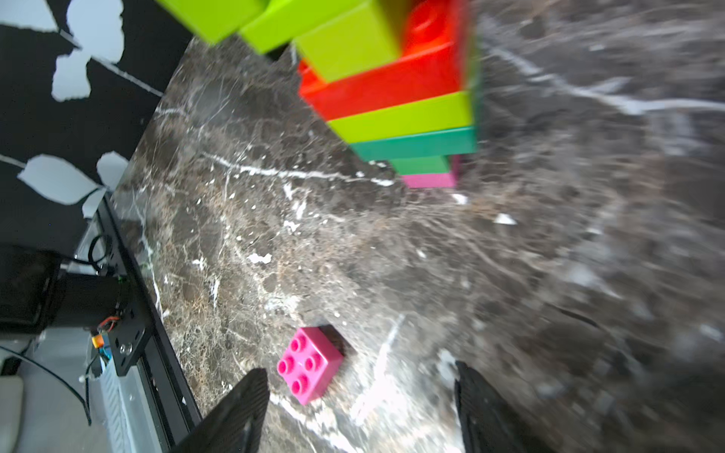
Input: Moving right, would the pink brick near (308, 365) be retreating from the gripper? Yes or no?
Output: No
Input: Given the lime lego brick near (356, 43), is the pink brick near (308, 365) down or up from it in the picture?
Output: down
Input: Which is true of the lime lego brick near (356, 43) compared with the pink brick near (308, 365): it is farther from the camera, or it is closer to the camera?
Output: closer
